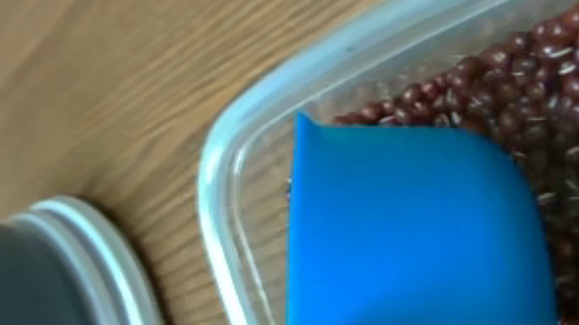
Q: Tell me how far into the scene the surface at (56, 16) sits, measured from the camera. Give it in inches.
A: 15.1 inches
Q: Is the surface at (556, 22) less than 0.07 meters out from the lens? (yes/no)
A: No
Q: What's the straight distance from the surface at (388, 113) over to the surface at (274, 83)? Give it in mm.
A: 37 millimeters
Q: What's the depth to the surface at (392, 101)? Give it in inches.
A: 7.4 inches
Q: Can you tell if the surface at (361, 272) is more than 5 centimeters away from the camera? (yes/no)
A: Yes
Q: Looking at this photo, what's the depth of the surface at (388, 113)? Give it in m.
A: 0.189 meters
